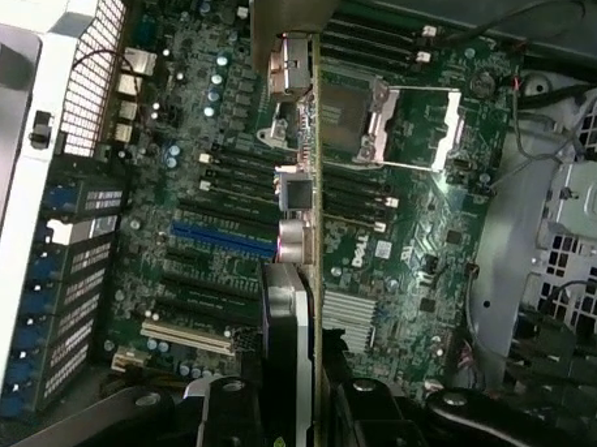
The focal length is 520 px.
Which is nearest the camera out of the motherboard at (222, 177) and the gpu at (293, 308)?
the gpu
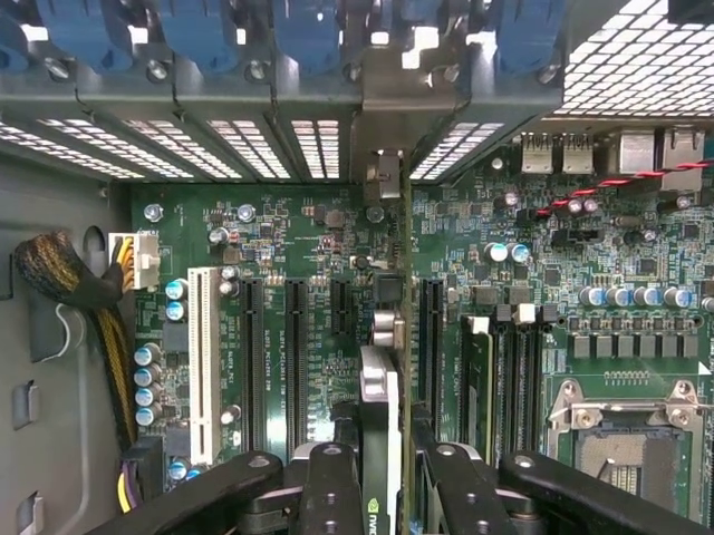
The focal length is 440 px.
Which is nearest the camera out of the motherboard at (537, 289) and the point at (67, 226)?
the point at (67, 226)
